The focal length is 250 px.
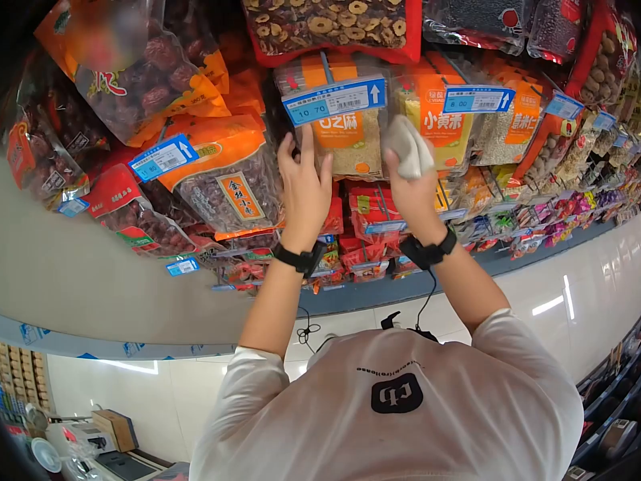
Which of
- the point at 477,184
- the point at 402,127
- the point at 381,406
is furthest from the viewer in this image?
the point at 477,184

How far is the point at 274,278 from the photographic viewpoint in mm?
376

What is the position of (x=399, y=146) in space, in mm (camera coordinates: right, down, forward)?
(114, -137, 326)

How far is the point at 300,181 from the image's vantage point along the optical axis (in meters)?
0.356

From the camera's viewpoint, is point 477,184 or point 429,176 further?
point 477,184

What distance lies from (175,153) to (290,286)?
0.830 ft

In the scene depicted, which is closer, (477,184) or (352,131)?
(352,131)

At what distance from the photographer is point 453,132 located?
1.086 feet

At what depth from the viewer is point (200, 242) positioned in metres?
0.668

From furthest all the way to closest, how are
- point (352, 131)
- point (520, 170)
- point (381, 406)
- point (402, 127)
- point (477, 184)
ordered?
point (477, 184) → point (520, 170) → point (352, 131) → point (402, 127) → point (381, 406)

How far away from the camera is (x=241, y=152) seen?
0.338 metres

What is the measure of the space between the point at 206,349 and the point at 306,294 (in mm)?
718

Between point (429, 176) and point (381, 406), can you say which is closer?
point (381, 406)

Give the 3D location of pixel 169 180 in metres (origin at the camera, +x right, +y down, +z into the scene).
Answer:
(-0.265, -0.104, 0.363)

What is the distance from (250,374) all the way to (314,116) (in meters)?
0.337

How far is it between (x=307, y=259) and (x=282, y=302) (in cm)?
8.0

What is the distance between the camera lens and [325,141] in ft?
1.203

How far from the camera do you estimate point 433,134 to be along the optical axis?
1.122 ft

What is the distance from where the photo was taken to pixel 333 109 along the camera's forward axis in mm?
228

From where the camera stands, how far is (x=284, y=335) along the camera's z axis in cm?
38.9

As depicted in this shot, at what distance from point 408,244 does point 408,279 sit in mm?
1060

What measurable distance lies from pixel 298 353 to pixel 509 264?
141.9 centimetres

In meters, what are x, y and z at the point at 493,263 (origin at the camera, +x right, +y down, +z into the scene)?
(1.051, 0.146, 1.224)
